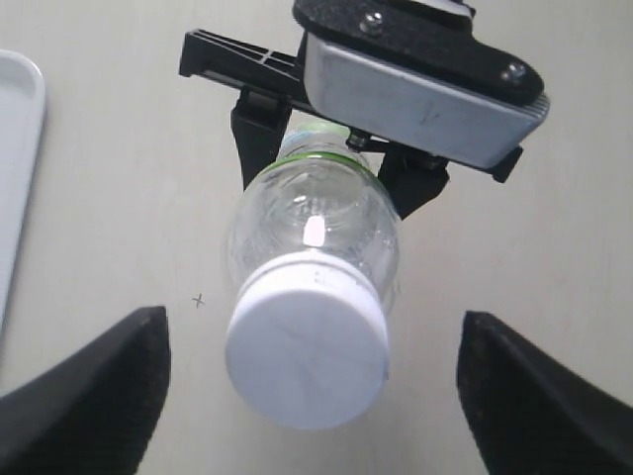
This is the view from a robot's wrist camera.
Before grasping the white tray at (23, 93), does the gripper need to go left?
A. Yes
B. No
A
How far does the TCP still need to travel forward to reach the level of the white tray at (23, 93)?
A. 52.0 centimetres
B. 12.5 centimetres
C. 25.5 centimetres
C
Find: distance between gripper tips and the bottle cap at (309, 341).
0.4 centimetres.
